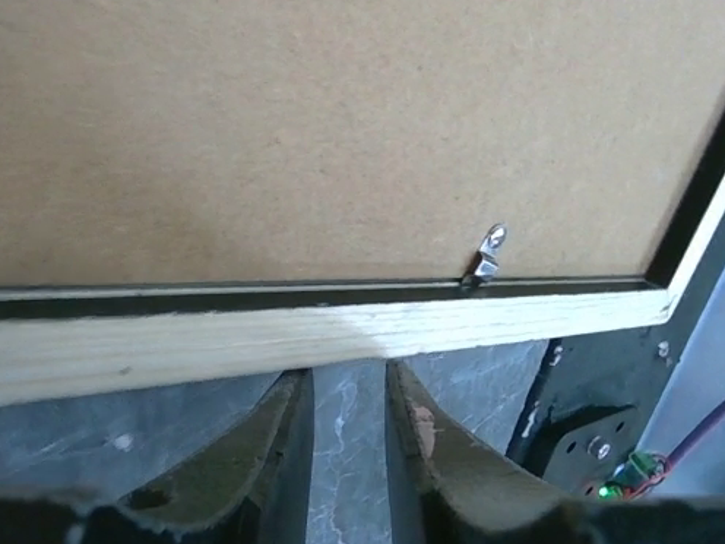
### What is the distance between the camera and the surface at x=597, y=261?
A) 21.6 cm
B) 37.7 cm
A

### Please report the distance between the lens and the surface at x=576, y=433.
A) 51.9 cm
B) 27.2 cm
B

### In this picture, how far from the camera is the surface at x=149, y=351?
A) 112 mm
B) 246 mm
A

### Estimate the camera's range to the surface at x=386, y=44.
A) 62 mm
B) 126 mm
B

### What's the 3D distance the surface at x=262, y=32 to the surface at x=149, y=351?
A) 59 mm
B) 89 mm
A

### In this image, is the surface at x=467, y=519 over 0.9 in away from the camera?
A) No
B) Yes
B

